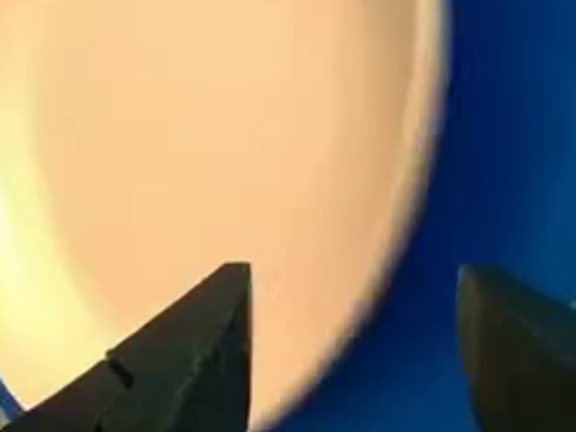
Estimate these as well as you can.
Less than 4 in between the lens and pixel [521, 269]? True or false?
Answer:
False
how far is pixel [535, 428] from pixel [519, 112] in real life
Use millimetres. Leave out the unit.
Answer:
121
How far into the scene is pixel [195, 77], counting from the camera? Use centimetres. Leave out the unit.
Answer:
26.5
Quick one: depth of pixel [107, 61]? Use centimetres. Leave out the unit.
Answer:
29.6
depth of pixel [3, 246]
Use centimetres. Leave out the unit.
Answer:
31.0
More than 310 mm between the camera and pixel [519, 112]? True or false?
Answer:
False
